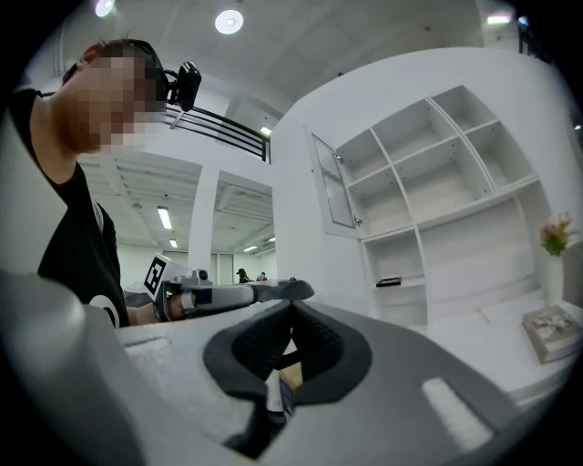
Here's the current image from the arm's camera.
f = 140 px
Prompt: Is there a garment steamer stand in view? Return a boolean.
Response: False

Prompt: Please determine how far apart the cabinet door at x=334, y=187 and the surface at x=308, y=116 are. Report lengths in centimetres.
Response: 159.7cm.

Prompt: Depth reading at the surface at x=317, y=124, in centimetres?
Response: 138.5cm.

